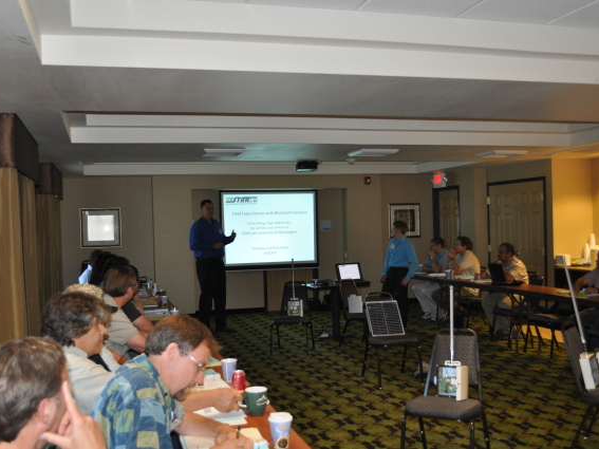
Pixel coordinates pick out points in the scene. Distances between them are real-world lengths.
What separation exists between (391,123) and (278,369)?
3.13m

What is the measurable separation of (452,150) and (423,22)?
15.6 ft

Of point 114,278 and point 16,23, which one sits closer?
point 16,23

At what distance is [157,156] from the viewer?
8.36 metres

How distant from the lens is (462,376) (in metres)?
3.62

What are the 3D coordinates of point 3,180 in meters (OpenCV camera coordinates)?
(-2.15, -0.32, 4.39)

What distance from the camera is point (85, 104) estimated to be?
4445 millimetres

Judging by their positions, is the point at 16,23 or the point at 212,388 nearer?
the point at 16,23

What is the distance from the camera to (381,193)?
464 inches

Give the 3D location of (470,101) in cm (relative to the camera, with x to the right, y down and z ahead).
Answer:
(140, -100, 489)

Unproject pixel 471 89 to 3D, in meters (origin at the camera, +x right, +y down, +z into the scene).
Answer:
(1.26, -0.99, 4.39)

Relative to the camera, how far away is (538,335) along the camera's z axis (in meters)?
7.37

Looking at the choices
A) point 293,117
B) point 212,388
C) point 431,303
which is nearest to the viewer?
point 212,388

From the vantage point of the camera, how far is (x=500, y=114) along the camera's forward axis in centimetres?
560

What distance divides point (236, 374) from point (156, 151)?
5.01 metres

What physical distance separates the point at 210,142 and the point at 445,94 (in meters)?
2.91

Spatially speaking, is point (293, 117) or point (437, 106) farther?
point (293, 117)

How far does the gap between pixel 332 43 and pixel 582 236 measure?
23.8ft

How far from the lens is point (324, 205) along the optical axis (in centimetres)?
1185

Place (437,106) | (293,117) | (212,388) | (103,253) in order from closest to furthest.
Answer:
1. (212,388)
2. (437,106)
3. (293,117)
4. (103,253)

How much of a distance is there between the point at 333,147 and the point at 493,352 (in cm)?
320

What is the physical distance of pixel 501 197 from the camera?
10536mm

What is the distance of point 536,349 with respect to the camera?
7.42 meters
